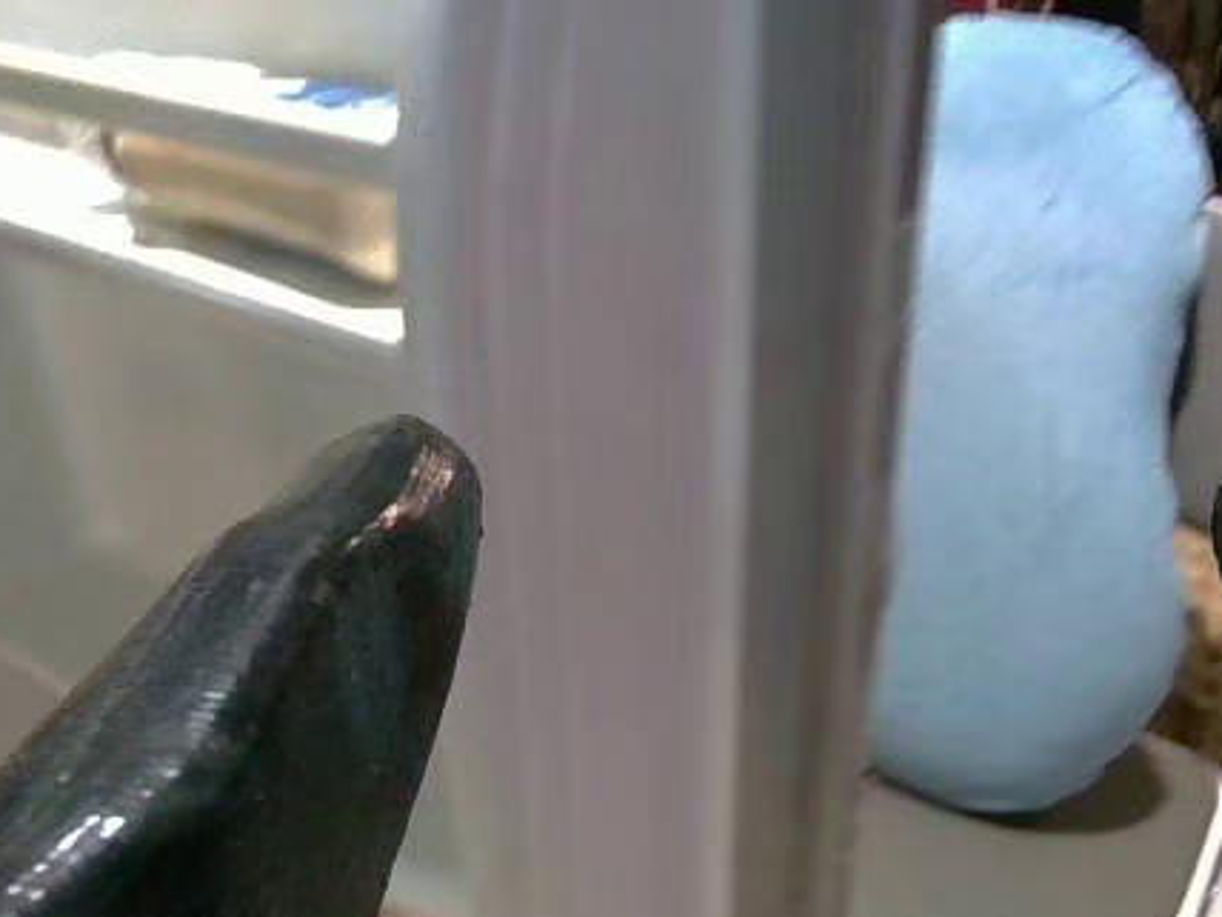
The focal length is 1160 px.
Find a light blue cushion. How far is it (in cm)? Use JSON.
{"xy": [1032, 632], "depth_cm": 60.5}
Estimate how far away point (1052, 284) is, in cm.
59.6
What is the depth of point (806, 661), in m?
0.31
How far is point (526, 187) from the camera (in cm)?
22.8
